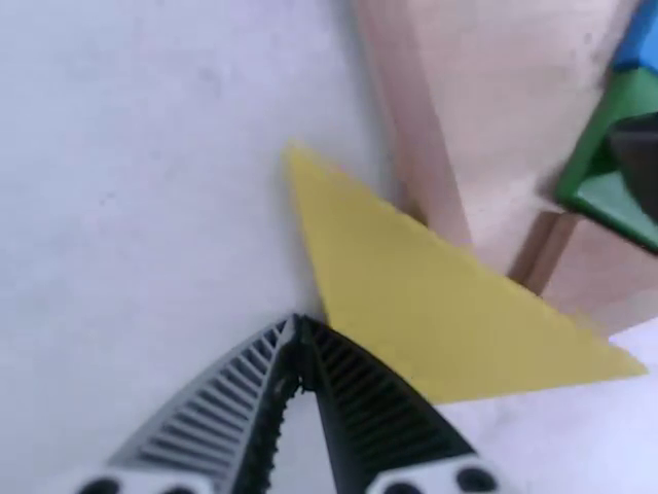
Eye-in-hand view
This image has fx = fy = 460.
Compared with the spot at column 632, row 37, is the spot at column 459, row 471 closer to the camera? (yes/no) -> Yes
Depth check: which is nearer the camera, the spot at column 42, row 244 or the spot at column 602, row 407? -> The spot at column 42, row 244
Ranking the spot at column 69, row 196 and the spot at column 633, row 393 by distance from the camera, which comes out farther? -> The spot at column 633, row 393
the camera and the spot at column 358, row 179 more than 60 millimeters apart? (yes/no) -> Yes
I need the actual distance from the spot at column 69, row 196 to the spot at column 602, row 407, not the on-screen one. -> 147 millimeters
